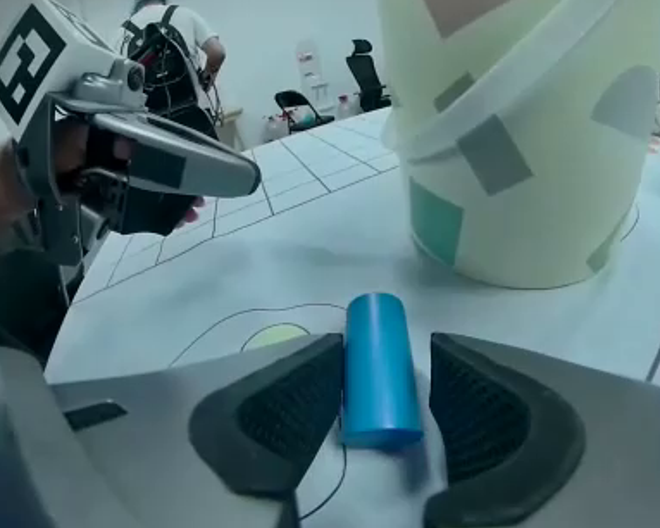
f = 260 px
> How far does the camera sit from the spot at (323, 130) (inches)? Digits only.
22.0
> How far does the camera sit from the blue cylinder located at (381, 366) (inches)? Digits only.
4.1
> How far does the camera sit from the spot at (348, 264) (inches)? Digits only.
7.6
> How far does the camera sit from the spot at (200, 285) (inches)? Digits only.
8.7
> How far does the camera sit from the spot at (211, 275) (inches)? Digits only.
9.0
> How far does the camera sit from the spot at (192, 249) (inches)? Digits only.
10.8
